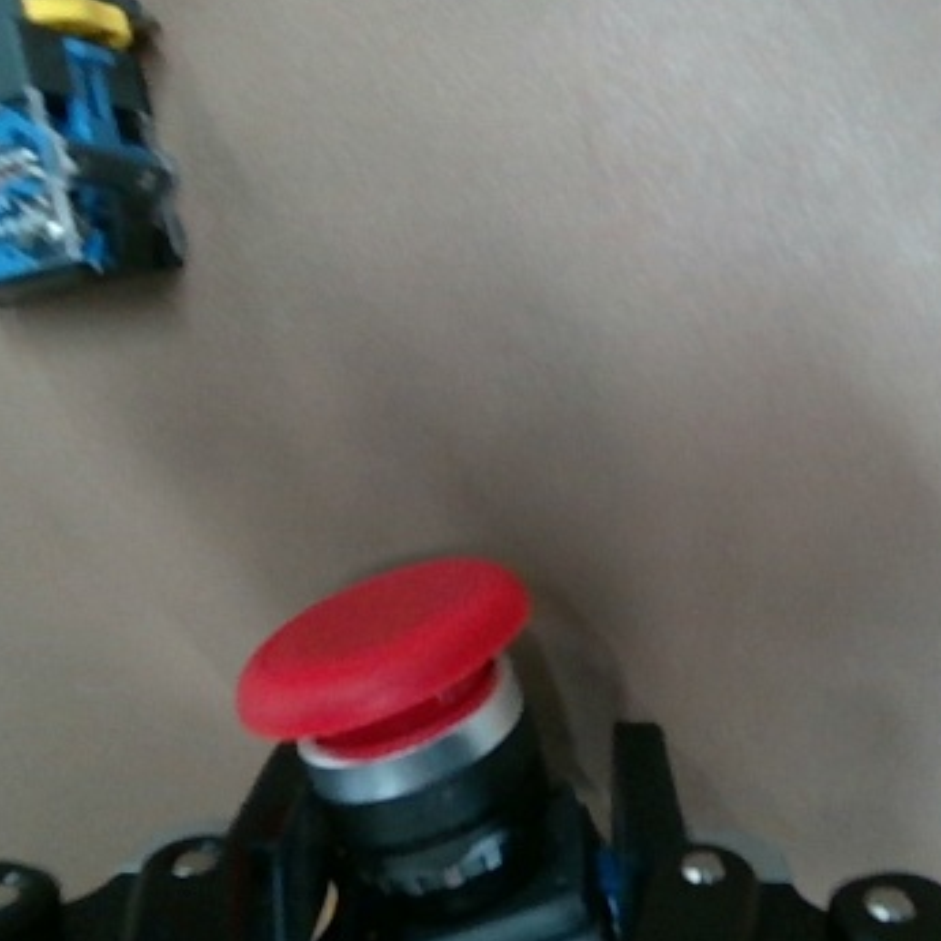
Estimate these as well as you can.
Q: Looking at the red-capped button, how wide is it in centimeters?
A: 3.8 cm or so.
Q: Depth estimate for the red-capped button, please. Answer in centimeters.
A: Roughly 12.8 cm from the viewpoint.
